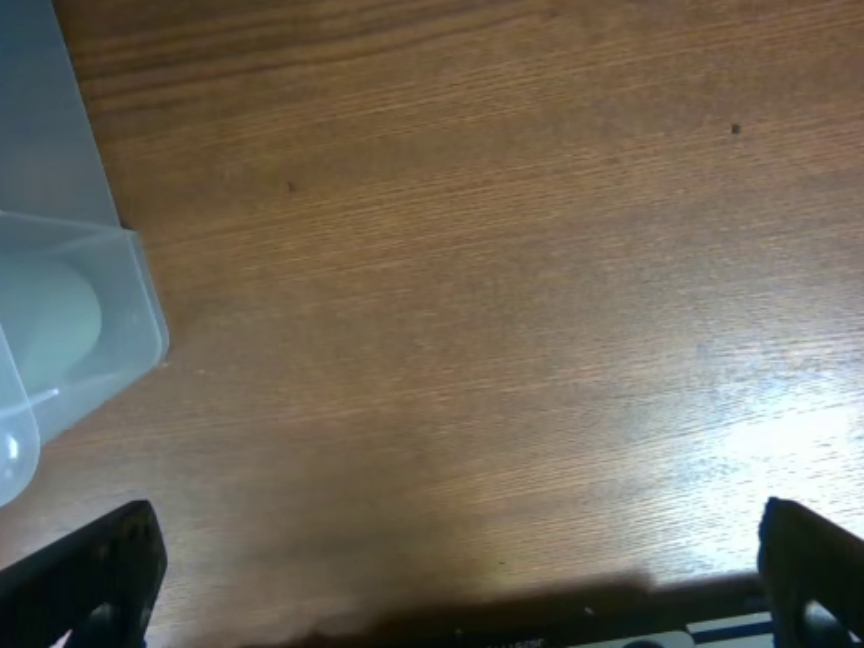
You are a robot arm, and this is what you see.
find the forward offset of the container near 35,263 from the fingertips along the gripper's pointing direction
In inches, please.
7.3 inches
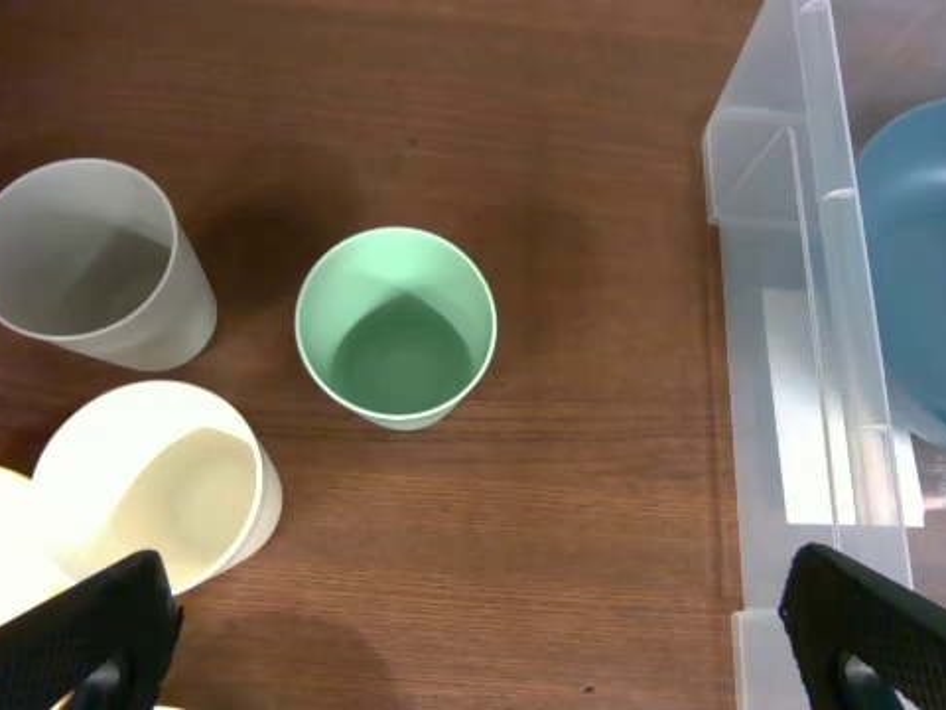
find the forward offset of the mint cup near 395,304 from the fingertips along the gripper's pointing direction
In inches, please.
8.8 inches
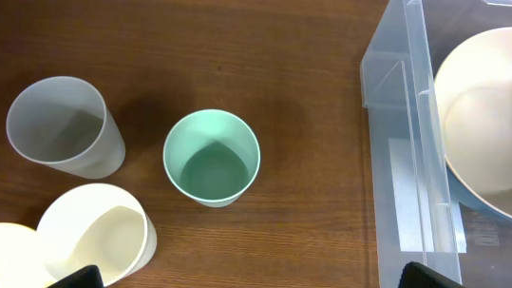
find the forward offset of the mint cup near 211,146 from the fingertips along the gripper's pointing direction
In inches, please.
8.8 inches
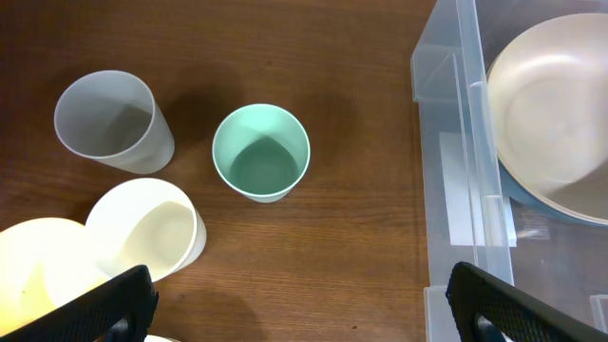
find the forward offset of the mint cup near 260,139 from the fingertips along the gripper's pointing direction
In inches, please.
8.7 inches
